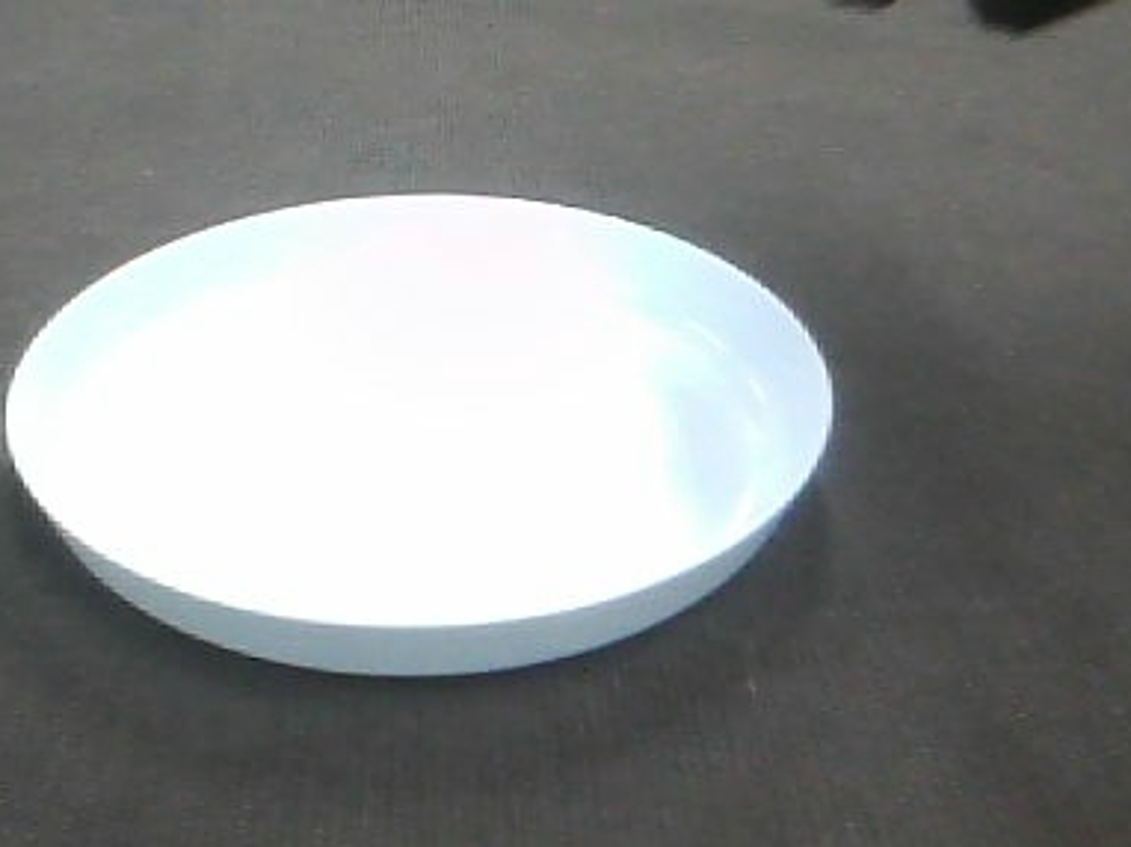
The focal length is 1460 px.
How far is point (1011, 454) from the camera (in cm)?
33.7
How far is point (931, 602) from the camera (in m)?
0.287
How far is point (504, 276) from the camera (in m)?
0.412
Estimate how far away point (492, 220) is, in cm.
41.6
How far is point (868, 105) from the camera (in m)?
0.553
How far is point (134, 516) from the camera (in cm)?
31.3
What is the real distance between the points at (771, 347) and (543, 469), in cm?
6.7
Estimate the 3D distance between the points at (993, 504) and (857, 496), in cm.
2.9
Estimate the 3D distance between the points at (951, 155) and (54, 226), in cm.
30.4
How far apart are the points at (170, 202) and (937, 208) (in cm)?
24.9
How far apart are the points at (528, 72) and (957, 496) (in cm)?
31.2
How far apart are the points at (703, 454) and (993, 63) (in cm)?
33.4
